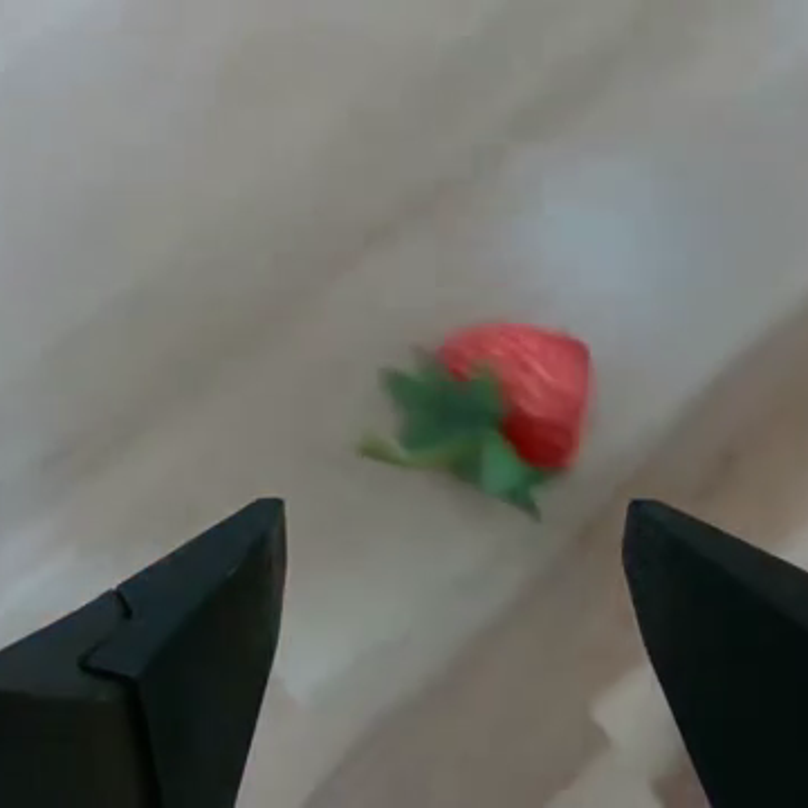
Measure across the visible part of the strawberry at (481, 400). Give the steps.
True span ~ 4.1 cm
Edge pixels: (396, 370), (580, 435)
Span in pixels = sqrt((580 - 396)**2 + (435 - 370)**2) = 195 px
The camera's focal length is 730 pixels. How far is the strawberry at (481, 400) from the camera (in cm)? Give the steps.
Distance = focal length * true span / span in pixels = 730 * 4.1 / 195 = 15.3 cm
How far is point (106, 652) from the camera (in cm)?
6.1
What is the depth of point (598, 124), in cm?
15.4
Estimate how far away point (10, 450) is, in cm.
14.3
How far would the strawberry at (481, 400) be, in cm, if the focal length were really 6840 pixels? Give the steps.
Distance = focal length * true span / span in pixels = 6840 * 4.1 / 195 = 143.8 cm
